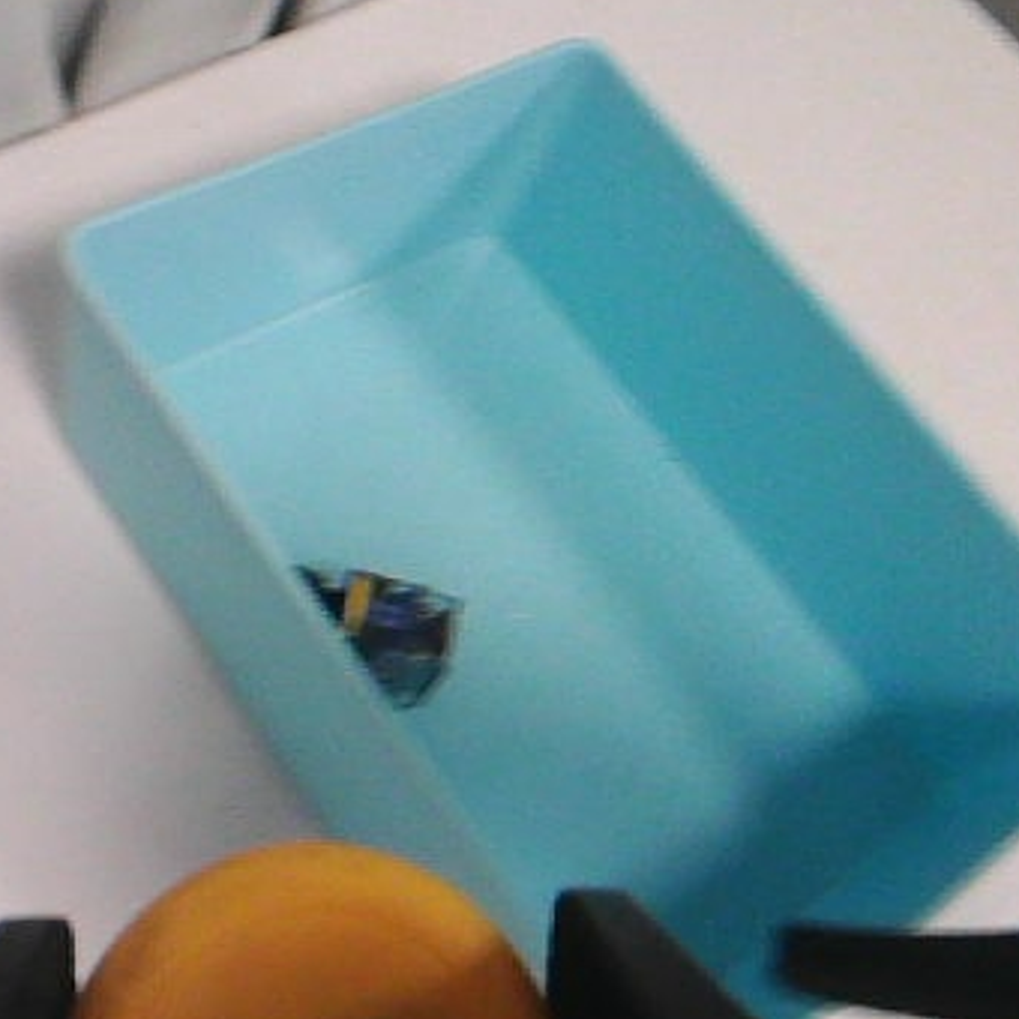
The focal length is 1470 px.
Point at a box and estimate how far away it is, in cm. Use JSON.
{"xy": [469, 346], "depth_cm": 59.4}
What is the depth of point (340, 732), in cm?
43.9
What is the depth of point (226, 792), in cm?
49.1
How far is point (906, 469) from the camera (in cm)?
52.8
